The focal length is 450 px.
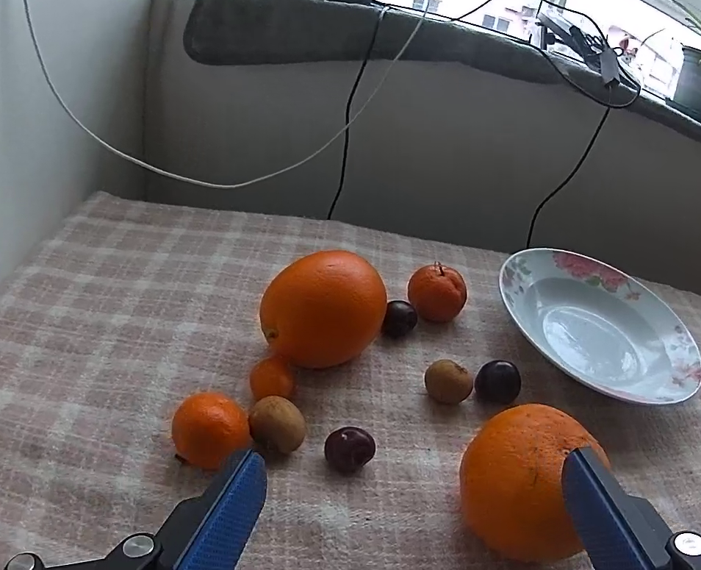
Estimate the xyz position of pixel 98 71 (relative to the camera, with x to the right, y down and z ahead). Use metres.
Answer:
(-0.252, -0.212, 0.359)

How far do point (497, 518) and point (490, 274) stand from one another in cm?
26.0

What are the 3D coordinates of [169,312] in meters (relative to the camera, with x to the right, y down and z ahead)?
(-0.120, 0.015, 0.283)

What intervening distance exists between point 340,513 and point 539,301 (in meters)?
0.23

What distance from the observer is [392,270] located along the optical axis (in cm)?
36.3

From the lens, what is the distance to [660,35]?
3.263 feet

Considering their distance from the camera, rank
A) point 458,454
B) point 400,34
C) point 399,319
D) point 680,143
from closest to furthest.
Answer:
point 458,454 → point 399,319 → point 400,34 → point 680,143

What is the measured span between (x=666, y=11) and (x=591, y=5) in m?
0.25

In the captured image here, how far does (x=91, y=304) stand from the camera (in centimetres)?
27.6

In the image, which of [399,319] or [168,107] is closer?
[399,319]

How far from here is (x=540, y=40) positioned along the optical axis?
2.496 feet

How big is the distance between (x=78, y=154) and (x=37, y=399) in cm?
26.1

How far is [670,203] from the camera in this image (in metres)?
0.51

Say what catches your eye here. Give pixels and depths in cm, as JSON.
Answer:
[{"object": "pink checked cloth", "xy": [56, 321], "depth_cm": 25.8}]

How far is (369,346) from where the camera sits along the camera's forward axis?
28.5 centimetres

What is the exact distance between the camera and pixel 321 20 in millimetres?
430

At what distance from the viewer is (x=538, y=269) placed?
0.35 metres

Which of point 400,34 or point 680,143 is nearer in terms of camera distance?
point 400,34
